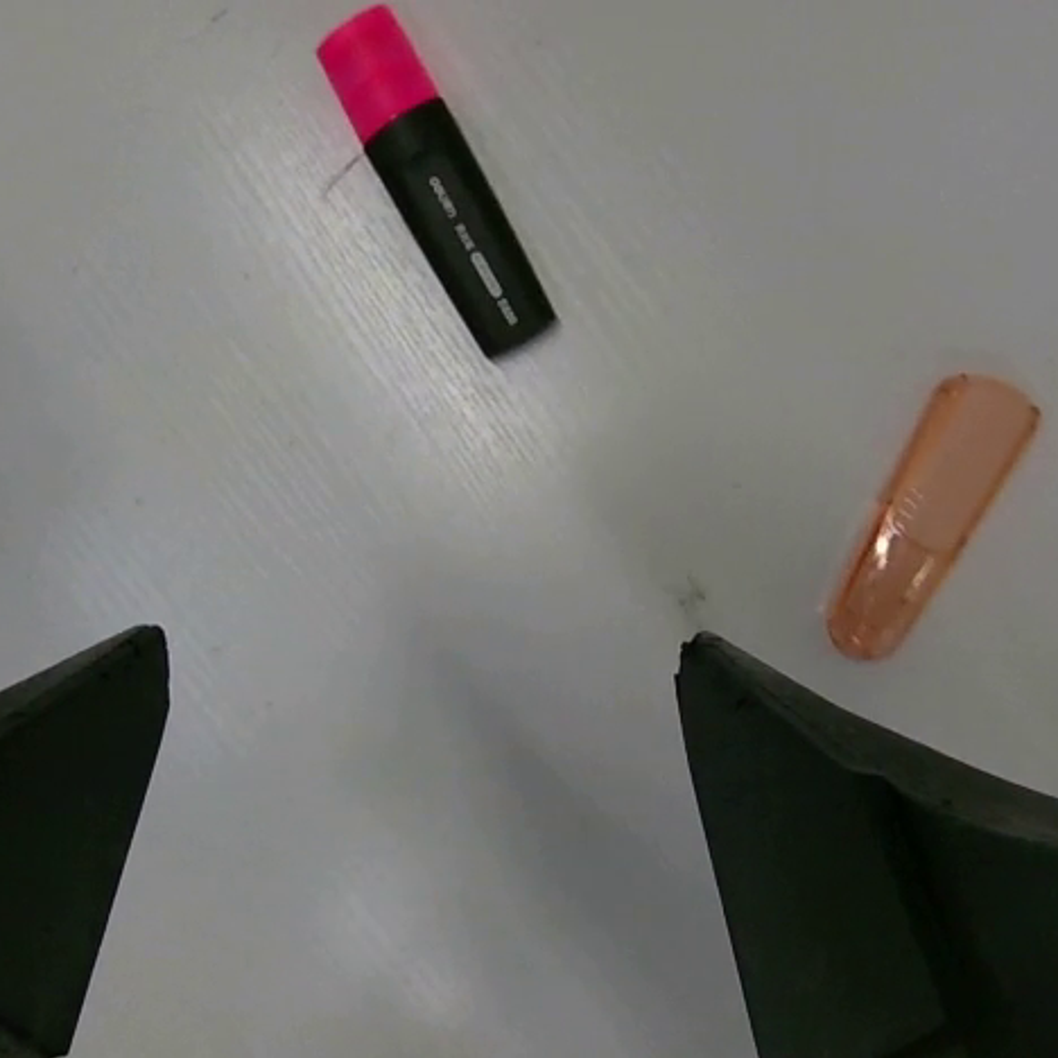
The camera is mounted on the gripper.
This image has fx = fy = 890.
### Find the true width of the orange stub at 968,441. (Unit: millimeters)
25 mm

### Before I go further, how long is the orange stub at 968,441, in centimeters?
8.6 cm

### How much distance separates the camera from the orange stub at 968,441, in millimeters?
243 mm

